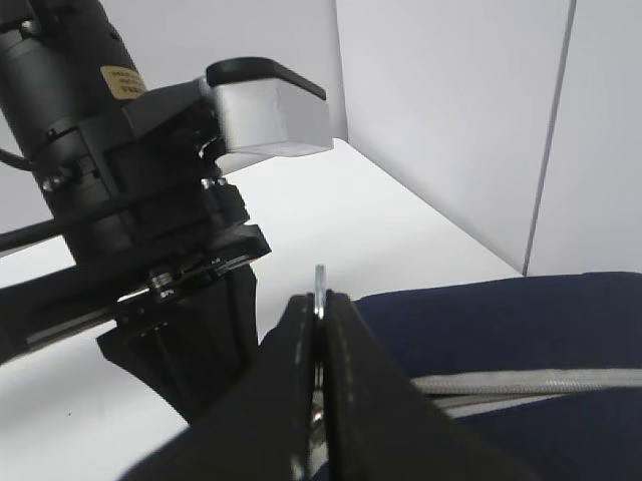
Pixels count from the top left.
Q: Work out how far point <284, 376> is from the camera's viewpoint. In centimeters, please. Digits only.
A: 8.1
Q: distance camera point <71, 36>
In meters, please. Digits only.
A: 0.211
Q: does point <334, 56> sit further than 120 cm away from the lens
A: nope
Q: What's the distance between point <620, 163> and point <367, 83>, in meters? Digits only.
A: 0.414
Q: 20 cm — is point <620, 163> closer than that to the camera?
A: nope
